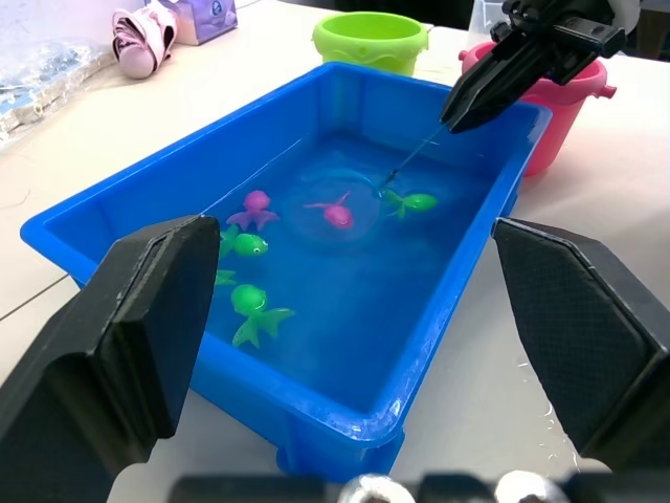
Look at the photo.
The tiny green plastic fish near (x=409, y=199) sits 12.0 in from the camera.
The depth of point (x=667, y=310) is 2.4 in.
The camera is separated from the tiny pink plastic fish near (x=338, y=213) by 11.4 in.
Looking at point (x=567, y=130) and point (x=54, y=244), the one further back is point (x=567, y=130).
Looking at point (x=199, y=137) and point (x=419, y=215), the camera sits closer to point (x=199, y=137).
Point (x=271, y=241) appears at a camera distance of 10.6 in.
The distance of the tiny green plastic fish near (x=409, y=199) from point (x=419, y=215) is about 0.8 in.
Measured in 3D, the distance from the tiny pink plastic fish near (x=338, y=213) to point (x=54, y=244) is 6.7 in.
